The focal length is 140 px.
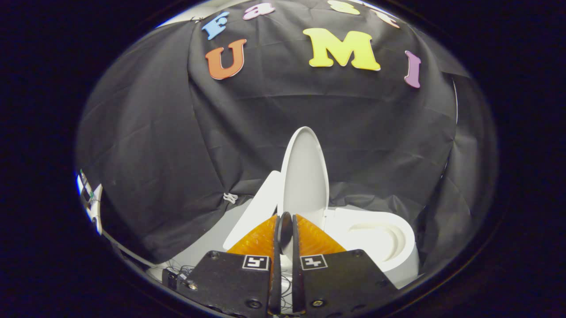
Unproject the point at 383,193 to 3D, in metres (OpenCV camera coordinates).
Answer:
(0.810, 0.308, 0.966)

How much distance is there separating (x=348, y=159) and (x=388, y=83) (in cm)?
64.4

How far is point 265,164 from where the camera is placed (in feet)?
3.772

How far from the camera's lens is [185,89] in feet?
2.188

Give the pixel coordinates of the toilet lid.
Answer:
[305,176]

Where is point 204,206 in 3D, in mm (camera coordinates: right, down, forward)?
(-768, 487, 1098)

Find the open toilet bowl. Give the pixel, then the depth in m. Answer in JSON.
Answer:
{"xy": [376, 238], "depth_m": 0.472}

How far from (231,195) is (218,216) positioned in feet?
0.913

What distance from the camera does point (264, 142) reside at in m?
1.019

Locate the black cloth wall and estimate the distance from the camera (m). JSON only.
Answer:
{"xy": [177, 145], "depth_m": 0.778}

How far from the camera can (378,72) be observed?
0.481 meters

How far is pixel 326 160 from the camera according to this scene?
3.198ft

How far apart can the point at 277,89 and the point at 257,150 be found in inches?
21.53

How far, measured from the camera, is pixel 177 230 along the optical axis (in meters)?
0.816

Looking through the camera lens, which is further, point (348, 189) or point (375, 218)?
point (348, 189)

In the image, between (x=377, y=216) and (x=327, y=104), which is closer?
(x=377, y=216)

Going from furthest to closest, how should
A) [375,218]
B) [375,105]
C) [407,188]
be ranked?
[407,188] > [375,105] > [375,218]

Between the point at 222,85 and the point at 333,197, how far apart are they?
1384mm

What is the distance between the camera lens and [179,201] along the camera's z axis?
88.4 centimetres

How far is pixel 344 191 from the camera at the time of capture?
3.743 feet
